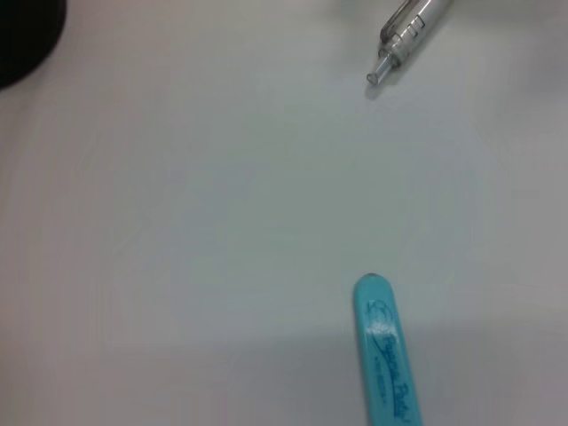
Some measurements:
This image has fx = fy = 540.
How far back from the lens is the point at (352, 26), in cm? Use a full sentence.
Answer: The point at (352, 26) is at a depth of 23.6 cm.
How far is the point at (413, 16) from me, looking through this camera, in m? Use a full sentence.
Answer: Seen from the camera, the point at (413, 16) lies at a depth of 0.222 m.
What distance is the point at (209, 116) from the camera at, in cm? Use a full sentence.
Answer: The point at (209, 116) lies at roughly 23.1 cm from the camera.
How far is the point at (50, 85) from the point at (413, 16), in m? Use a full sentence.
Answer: The 3D distance between the point at (50, 85) and the point at (413, 16) comes to 0.158 m.
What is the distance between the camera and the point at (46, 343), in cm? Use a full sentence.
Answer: In this image, the depth of the point at (46, 343) is roughly 21.3 cm.
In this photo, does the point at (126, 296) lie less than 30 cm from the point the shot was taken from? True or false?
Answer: True
